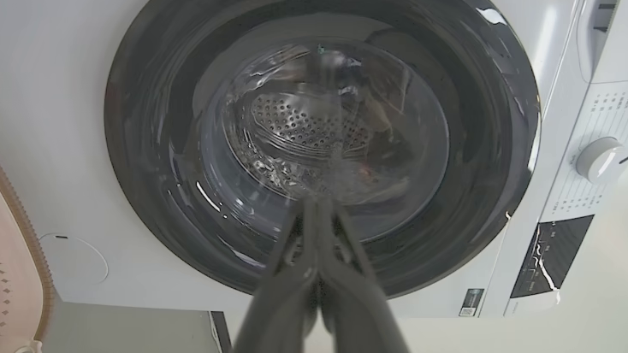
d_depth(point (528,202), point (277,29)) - 101mm.
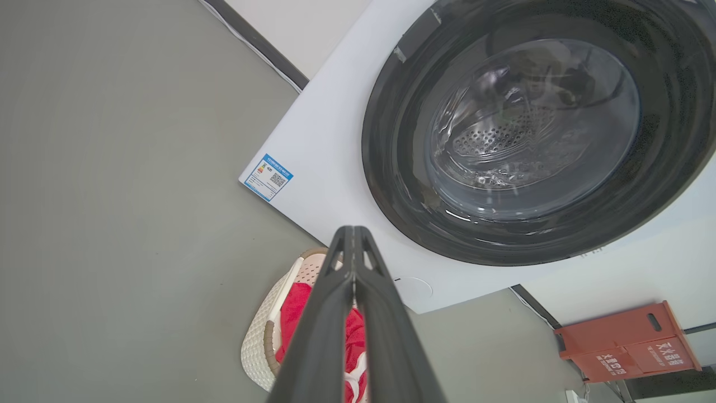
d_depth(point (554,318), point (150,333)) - 1001mm.
